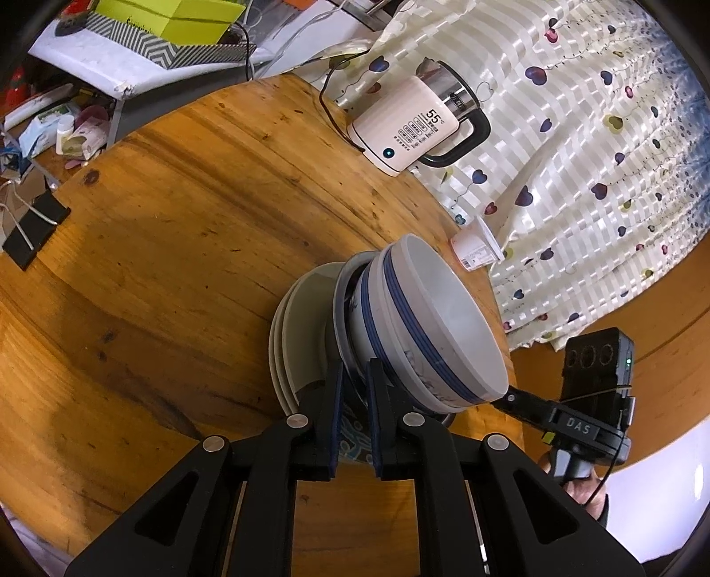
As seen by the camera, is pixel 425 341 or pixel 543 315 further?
pixel 543 315

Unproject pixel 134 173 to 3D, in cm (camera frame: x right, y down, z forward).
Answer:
(-15.9, -9.0, 13.5)

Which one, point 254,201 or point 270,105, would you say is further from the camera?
point 270,105

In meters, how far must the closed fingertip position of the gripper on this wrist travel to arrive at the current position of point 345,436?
0.044

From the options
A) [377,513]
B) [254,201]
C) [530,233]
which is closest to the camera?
[377,513]

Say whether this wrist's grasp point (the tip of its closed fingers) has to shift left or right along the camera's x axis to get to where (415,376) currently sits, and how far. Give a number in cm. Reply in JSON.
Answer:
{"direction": "right", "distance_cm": 2.8}

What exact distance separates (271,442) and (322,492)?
0.375 ft

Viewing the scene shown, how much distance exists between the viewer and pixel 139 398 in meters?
0.098

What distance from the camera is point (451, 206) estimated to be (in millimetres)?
761

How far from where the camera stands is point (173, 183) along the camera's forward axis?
0.521 ft

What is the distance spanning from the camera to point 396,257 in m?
0.123

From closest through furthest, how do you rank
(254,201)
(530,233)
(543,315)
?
(254,201) → (530,233) → (543,315)

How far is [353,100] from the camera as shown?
0.519 metres

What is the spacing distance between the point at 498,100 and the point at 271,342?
29.63 inches

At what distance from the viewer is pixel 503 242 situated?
2.311ft

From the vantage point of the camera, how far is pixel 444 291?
7.41 inches

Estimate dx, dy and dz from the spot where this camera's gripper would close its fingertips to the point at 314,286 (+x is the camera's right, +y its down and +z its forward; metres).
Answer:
(-0.024, -0.042, 0.042)

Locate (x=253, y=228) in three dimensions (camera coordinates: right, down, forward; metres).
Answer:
(-0.078, -0.054, 0.200)

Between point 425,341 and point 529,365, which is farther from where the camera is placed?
point 529,365

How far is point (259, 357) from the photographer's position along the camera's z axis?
16.0 centimetres

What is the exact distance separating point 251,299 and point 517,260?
0.898 meters

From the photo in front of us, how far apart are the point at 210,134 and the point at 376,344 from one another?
248 millimetres

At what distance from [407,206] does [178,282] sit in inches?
16.79

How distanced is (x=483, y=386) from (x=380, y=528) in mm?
149

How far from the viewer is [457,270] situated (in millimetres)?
523

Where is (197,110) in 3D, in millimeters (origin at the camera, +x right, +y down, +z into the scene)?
(-163, -196, 201)

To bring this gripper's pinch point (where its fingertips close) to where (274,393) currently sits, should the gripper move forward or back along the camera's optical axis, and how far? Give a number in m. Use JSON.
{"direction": "forward", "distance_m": 0.026}
